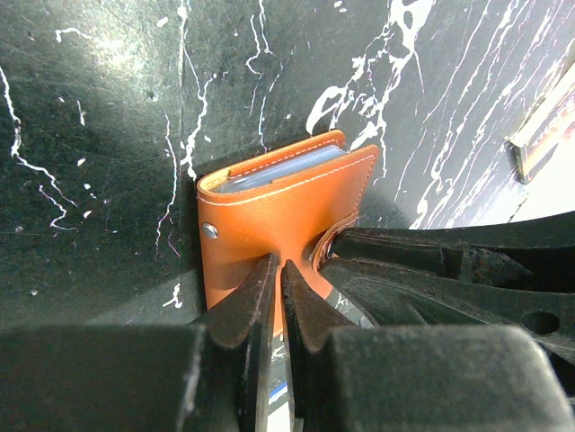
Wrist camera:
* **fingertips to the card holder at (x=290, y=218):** 0.9in.
